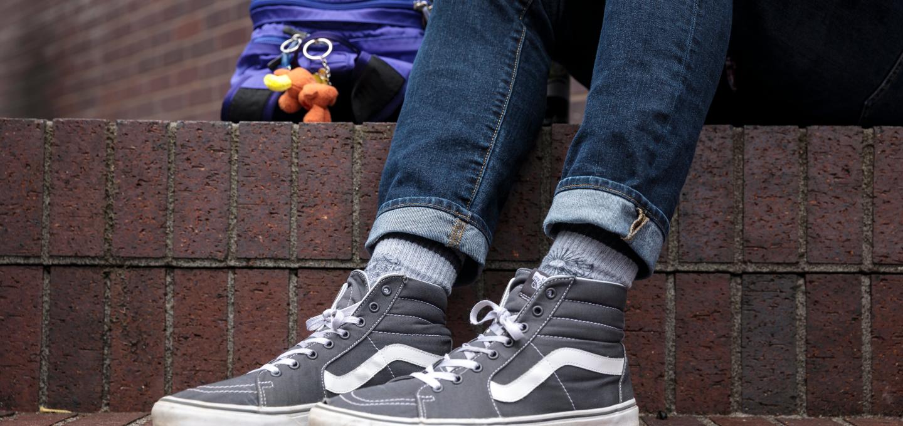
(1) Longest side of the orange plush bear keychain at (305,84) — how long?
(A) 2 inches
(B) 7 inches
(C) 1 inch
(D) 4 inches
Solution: D
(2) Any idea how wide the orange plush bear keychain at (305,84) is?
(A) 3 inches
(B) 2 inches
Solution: A
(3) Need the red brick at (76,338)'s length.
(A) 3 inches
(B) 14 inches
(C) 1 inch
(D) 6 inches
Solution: D
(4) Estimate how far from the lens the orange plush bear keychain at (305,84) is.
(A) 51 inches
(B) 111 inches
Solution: A
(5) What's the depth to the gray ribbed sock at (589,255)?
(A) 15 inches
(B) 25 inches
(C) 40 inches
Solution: C
